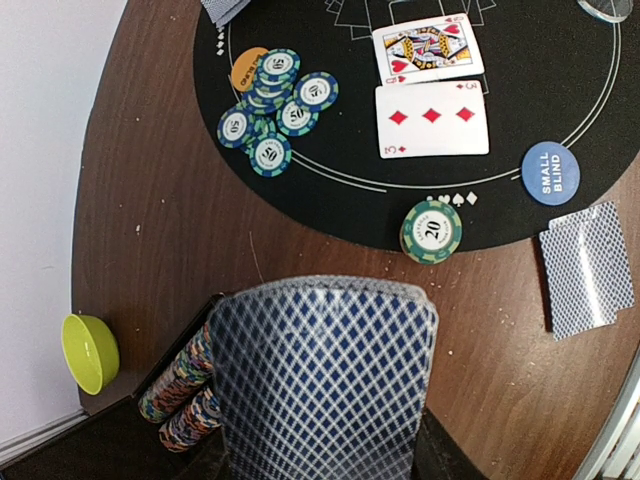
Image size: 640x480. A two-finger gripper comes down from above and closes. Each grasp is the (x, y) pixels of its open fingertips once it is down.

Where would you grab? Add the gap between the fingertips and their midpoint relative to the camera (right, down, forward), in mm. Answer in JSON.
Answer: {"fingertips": [[416, 192], [447, 272]], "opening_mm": 64, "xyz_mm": [76, -13, 240]}

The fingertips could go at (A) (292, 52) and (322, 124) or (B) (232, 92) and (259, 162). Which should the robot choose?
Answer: B

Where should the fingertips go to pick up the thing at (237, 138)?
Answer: [[216, 106], [282, 133]]

